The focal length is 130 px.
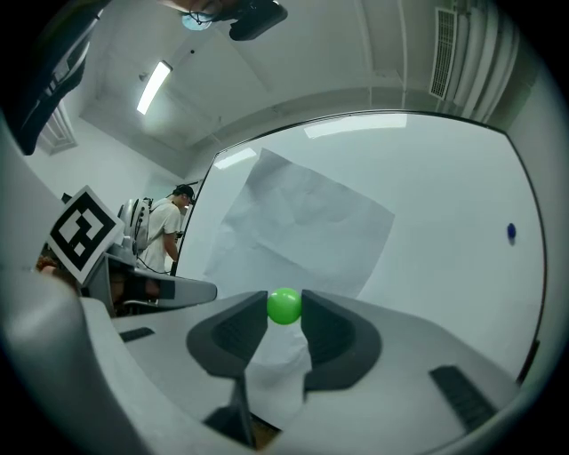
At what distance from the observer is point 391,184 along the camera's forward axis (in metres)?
0.215

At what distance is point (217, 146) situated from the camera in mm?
2383

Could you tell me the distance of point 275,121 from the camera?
1823 mm

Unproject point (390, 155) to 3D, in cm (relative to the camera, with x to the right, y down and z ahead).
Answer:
(22.9, -15.8, 22.8)

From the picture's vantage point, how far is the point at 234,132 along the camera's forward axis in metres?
2.163

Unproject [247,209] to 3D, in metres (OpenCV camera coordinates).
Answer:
(-0.102, -0.047, 0.346)

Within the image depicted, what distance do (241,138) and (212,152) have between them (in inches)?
32.71

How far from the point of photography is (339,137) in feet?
0.985

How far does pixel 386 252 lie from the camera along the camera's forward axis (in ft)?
0.630

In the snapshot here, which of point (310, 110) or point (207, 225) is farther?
point (310, 110)

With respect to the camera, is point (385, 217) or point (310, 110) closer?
point (385, 217)

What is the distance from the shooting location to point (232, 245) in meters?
0.330

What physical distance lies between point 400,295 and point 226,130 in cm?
305.9

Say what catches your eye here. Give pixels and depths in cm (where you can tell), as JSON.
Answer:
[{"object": "paper", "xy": [302, 226]}, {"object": "green magnet", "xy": [285, 306], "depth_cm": 10.4}]

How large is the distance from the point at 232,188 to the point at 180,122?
305.3 cm

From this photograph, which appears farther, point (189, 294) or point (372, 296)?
point (372, 296)

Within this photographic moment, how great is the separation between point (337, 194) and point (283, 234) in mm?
141

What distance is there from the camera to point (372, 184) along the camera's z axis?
23.2 centimetres
